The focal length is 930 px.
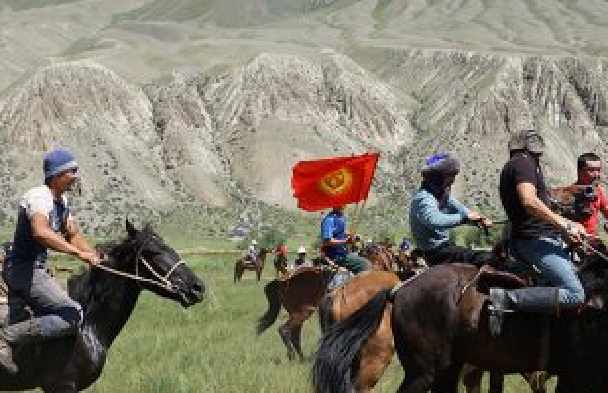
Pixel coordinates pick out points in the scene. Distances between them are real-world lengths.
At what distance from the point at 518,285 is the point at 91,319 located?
4.40 meters

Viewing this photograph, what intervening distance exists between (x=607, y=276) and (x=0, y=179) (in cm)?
7451

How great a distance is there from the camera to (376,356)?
10.2 metres

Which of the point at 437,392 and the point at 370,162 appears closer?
the point at 437,392

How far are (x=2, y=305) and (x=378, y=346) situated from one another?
394cm

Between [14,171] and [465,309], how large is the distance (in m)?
74.6

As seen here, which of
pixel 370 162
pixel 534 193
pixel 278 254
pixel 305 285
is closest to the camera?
pixel 534 193

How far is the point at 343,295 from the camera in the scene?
12.5 meters

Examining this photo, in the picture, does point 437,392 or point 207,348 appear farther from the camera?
point 207,348

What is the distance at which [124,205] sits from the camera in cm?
7628

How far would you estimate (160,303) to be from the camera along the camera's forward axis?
26782 mm

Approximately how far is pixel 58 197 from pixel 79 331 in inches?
54.1

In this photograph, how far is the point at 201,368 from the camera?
15260 mm

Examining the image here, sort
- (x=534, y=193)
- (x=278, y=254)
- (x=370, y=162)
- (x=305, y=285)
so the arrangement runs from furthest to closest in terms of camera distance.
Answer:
1. (x=278, y=254)
2. (x=305, y=285)
3. (x=370, y=162)
4. (x=534, y=193)

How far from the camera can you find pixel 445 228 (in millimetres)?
10607

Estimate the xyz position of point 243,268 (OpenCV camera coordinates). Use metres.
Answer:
(-2.24, 2.67, 34.79)

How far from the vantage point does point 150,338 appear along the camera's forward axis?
19035 millimetres

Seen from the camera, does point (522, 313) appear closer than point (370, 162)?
Yes

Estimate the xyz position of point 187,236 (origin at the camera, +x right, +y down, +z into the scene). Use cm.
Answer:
(-866, 304, 7060)

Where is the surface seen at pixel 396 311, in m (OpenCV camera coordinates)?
(0.97, 1.21, 9.71)

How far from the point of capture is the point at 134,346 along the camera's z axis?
1799 cm

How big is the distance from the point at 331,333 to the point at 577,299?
273 cm

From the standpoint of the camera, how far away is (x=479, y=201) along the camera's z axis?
72724mm
